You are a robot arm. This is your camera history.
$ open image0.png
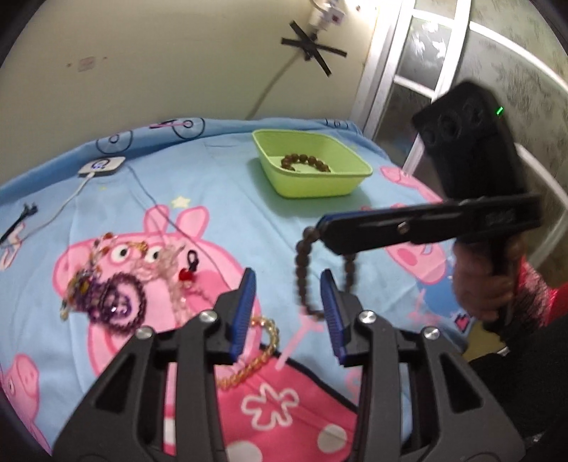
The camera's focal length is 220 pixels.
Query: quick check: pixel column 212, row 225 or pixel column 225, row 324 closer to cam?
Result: pixel column 225, row 324
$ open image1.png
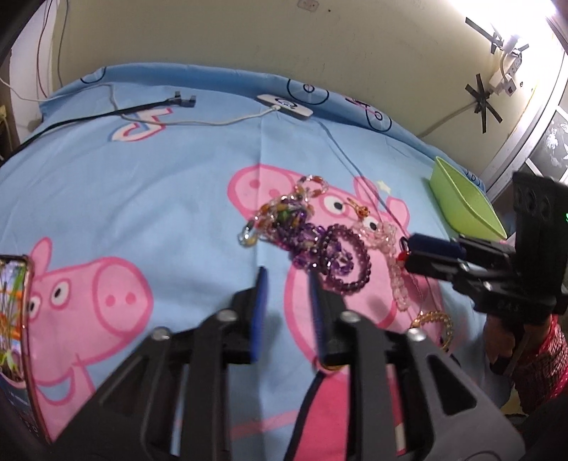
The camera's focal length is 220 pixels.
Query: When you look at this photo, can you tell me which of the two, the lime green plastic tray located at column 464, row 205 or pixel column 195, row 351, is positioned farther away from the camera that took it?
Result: the lime green plastic tray located at column 464, row 205
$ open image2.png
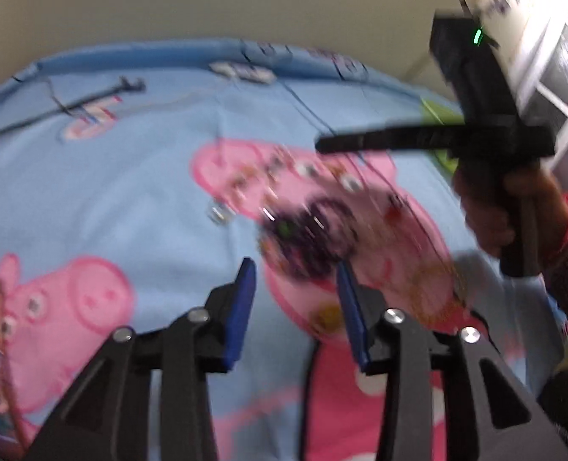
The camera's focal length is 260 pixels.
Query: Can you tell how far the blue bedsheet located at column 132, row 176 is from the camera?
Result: around 183 mm
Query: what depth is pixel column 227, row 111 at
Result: around 271 mm
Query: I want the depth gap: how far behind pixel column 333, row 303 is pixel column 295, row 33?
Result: around 184 mm
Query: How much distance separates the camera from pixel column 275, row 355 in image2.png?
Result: around 134 mm
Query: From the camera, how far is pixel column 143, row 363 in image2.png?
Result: around 67 mm
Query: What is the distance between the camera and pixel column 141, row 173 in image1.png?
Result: around 161 mm
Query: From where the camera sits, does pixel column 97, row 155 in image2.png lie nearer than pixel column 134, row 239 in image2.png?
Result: no
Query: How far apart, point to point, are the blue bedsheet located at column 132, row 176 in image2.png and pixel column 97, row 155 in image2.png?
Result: around 53 mm
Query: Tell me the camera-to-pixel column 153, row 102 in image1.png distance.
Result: around 235 mm
